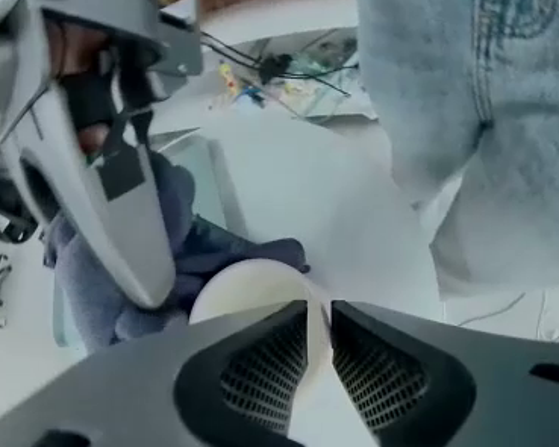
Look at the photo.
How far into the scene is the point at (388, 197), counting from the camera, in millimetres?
About 212 mm from the camera.
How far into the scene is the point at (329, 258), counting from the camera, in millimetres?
About 209 mm from the camera.
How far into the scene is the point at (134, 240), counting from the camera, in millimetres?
About 85 mm from the camera.
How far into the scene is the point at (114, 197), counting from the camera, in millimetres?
About 74 mm from the camera.
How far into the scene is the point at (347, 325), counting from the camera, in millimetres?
About 97 mm from the camera.
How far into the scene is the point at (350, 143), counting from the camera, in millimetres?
About 254 mm from the camera.
